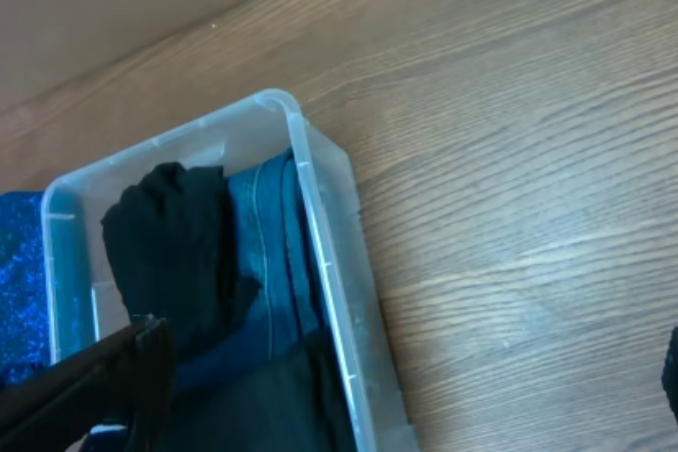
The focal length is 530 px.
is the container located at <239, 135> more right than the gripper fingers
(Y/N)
N.

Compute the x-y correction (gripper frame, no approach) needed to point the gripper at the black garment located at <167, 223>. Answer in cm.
Left: 22 cm and down: 18 cm.

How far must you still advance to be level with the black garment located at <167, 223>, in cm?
About 32 cm.

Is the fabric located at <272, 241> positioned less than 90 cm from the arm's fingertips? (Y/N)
Y.

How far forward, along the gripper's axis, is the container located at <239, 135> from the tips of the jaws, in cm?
About 36 cm.

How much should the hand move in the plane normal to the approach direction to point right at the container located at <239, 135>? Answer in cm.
Left: 16 cm and down: 11 cm.

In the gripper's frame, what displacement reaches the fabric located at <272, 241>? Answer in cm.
Left: 13 cm, down: 20 cm and forward: 33 cm.

